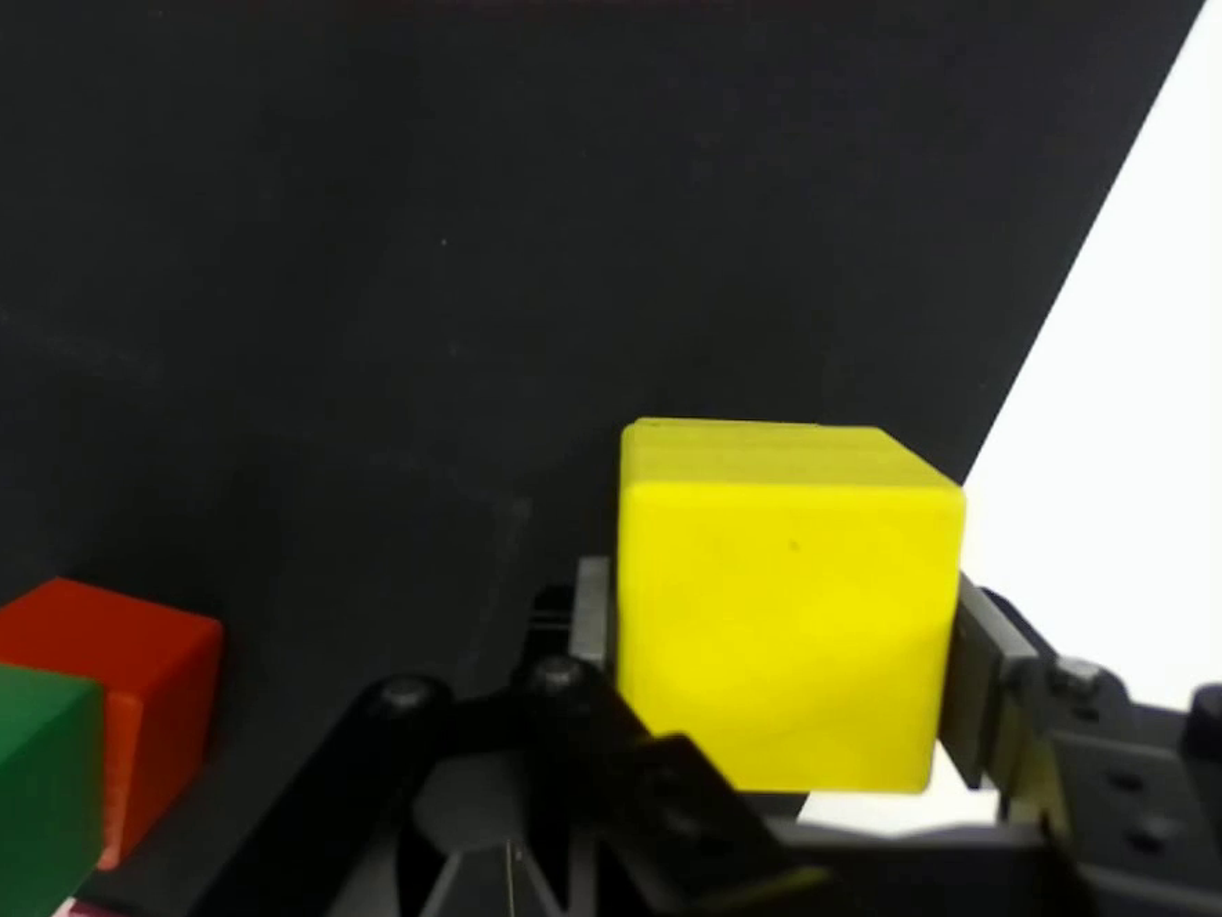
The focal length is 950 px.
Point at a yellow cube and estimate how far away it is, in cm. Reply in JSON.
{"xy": [790, 520], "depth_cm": 14.1}
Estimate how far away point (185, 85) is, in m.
0.23
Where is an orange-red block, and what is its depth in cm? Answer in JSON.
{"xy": [83, 631], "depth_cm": 24.1}
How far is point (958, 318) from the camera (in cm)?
23.8
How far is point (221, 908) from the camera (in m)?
0.09
